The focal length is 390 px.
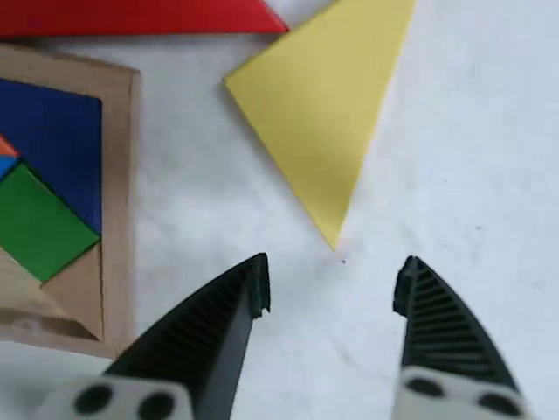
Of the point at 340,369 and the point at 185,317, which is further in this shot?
the point at 340,369

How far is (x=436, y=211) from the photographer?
144 mm

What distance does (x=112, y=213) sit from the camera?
0.475 ft

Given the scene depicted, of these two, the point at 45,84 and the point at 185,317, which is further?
the point at 45,84

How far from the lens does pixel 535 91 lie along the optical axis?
126 mm

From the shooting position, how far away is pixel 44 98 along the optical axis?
12.5 cm

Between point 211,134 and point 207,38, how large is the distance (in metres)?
0.030

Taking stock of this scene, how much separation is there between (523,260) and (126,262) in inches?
6.09

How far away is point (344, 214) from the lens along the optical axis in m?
0.142

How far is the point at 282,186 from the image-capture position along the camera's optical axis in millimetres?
143

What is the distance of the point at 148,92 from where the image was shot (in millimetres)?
130

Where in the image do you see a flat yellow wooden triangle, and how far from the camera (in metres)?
[327, 105], 0.125 metres

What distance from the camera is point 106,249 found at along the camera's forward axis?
149mm

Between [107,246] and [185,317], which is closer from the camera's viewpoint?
[185,317]

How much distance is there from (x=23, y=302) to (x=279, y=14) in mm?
158

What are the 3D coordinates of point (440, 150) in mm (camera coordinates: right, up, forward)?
(52, 20, 135)

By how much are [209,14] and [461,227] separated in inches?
4.44

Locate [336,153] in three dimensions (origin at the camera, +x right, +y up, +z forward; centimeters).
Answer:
(1.6, 1.9, 13.2)
